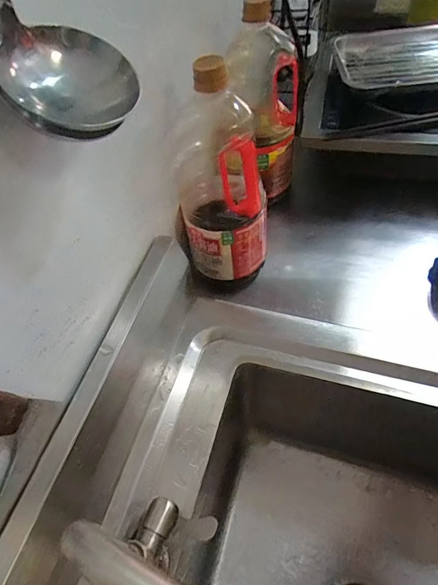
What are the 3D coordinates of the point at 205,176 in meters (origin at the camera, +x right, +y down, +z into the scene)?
(-0.018, -0.152, 0.516)

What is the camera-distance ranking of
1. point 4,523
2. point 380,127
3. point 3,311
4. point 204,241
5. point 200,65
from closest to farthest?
point 3,311 < point 4,523 < point 200,65 < point 204,241 < point 380,127

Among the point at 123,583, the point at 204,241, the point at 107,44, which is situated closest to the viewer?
the point at 123,583

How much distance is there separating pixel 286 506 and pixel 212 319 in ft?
1.15

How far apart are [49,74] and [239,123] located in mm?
228

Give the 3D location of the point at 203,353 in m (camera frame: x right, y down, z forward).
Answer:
(-0.020, 0.076, 0.495)

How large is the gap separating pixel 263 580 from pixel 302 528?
0.301ft

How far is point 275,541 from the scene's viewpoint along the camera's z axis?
615 millimetres

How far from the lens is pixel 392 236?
62.5 centimetres

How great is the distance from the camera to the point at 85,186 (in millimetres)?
408

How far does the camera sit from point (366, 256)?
605 millimetres

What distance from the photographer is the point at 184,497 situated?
414mm

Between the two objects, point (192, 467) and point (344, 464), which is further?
point (344, 464)

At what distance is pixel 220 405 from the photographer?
18.53 inches

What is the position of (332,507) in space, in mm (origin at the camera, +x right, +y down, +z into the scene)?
(178, 338, 638)

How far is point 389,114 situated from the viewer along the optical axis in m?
0.61

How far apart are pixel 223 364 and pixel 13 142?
337mm

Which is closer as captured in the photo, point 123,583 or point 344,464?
point 123,583

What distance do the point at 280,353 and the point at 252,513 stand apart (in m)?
0.31

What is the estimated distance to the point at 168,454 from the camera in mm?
433

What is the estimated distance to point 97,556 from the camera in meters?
0.17

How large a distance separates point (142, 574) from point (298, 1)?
0.87 meters

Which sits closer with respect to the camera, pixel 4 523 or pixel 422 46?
pixel 4 523
